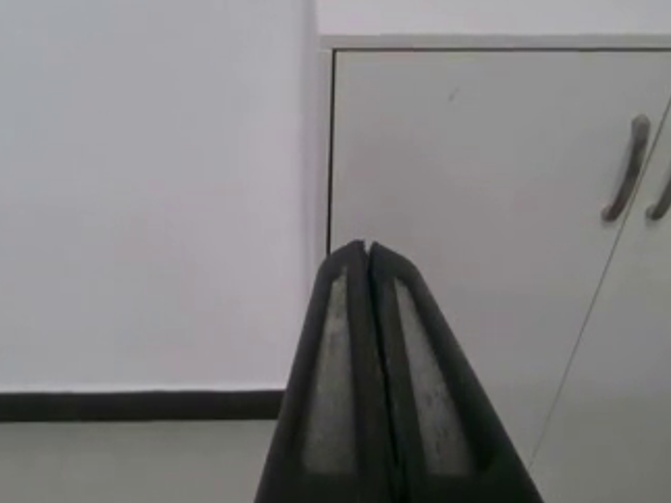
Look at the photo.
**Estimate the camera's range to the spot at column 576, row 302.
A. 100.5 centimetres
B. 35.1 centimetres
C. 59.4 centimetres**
C

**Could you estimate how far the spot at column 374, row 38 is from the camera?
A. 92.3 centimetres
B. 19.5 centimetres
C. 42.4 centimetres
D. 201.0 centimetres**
C

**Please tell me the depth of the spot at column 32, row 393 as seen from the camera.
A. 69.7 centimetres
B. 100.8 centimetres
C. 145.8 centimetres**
B

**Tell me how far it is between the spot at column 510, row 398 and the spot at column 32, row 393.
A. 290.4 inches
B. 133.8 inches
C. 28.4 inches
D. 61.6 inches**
C

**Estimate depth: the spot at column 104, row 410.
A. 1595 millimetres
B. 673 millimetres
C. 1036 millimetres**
C

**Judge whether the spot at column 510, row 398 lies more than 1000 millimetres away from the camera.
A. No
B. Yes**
A

